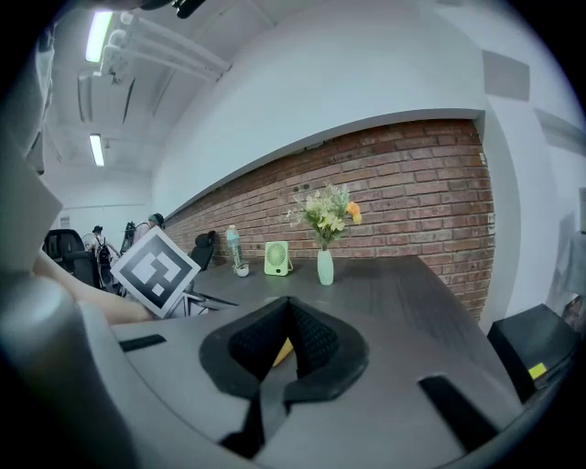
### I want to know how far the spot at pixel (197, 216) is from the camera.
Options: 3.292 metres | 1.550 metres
1.550 metres

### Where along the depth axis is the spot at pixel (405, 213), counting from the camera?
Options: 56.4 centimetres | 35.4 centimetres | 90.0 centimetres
56.4 centimetres

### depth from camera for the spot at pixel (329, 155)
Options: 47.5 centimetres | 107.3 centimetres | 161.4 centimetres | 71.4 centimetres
71.4 centimetres

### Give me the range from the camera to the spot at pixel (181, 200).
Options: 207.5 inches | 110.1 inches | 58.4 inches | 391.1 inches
58.4 inches

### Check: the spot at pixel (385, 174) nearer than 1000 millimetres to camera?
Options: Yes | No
Yes

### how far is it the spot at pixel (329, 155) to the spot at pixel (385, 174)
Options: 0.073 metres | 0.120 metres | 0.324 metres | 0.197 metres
0.324 metres

